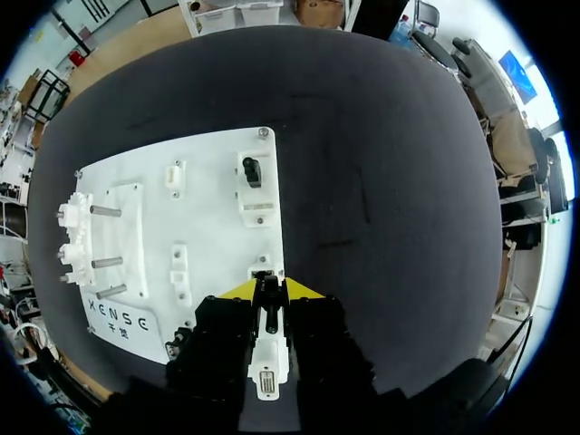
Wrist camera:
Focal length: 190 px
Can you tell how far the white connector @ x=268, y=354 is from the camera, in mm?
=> Close to 105 millimeters.
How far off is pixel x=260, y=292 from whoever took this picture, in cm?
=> Estimated at 9.3 centimeters.
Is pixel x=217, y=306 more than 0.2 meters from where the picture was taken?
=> no
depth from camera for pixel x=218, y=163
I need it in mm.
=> The depth is 165 millimeters.
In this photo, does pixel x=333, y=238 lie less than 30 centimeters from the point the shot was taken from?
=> yes
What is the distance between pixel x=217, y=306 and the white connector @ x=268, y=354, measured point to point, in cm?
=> It comes to 7.0 centimeters.
